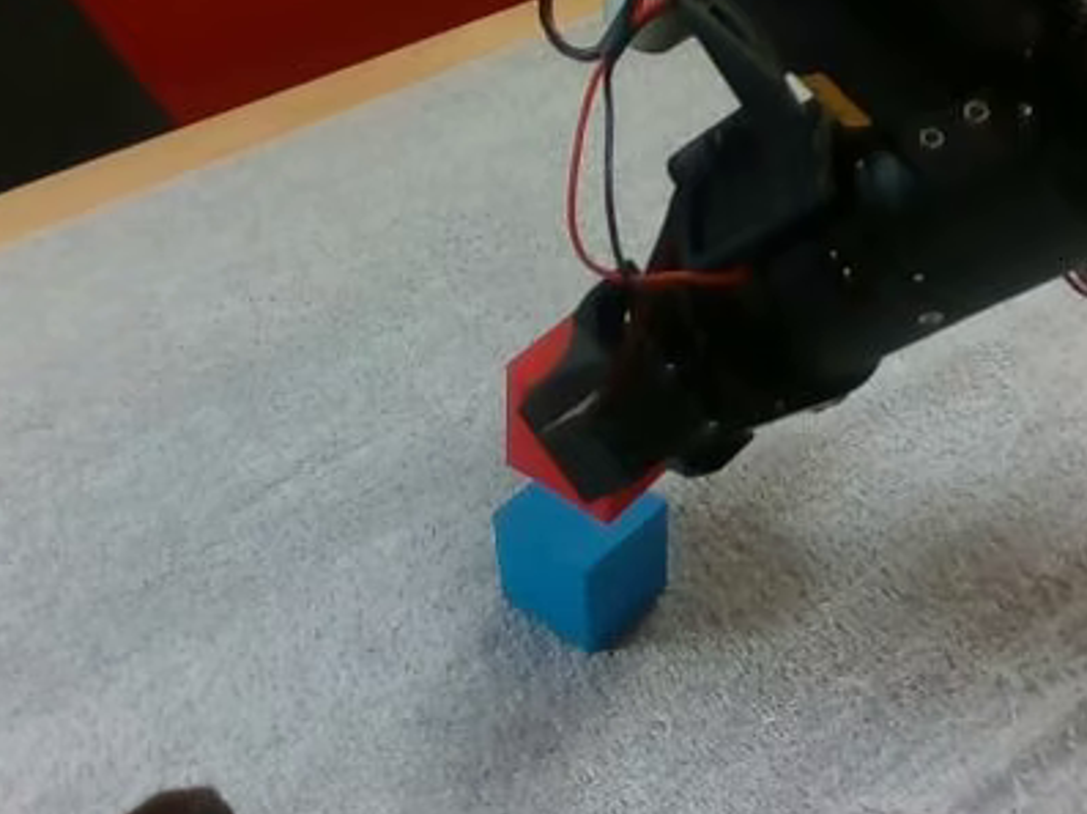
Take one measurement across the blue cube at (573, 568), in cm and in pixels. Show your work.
True size: about 5.4 cm
Endpoints: (501, 561), (667, 577)
Size in pixels = sqrt((667 - 501)^2 + (577 - 561)^2) = 167 px
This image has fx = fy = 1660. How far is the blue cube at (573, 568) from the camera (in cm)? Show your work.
Distance from the camera = focal length * true size / size in pixels = 1660 * 5.4 / 167 = 53.7 cm
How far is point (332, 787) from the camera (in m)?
0.486
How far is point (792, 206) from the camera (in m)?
0.358
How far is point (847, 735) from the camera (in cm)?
50.0
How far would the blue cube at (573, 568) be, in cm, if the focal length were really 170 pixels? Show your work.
Distance from the camera = focal length * true size / size in pixels = 170 * 5.4 / 167 = 5.5 cm
